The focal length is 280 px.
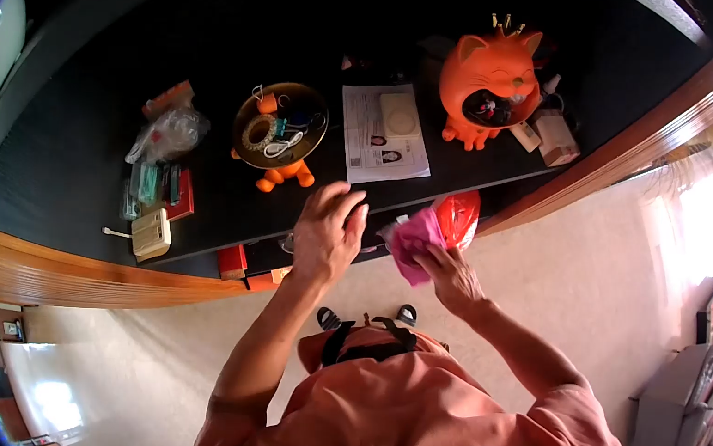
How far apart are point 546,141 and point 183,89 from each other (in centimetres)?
77.4

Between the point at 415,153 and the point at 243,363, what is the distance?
0.445 m

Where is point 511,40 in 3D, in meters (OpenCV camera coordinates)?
(0.214, -0.256, 0.293)

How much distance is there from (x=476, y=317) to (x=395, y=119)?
0.381 meters

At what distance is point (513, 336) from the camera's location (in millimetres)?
381

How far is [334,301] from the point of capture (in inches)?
55.34

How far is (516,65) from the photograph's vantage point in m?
0.306

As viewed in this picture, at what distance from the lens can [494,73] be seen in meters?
0.317

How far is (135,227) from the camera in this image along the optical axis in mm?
463

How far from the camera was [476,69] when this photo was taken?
1.058 feet

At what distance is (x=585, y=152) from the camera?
43.7cm

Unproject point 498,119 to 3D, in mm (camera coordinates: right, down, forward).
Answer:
(231, -169, 401)

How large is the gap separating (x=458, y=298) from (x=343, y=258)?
0.223 meters

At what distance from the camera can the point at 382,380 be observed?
1.098ft

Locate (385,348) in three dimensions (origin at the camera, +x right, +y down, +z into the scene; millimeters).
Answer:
(41, 196, 411)

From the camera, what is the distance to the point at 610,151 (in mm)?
386

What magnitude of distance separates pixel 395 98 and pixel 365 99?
6.6 centimetres
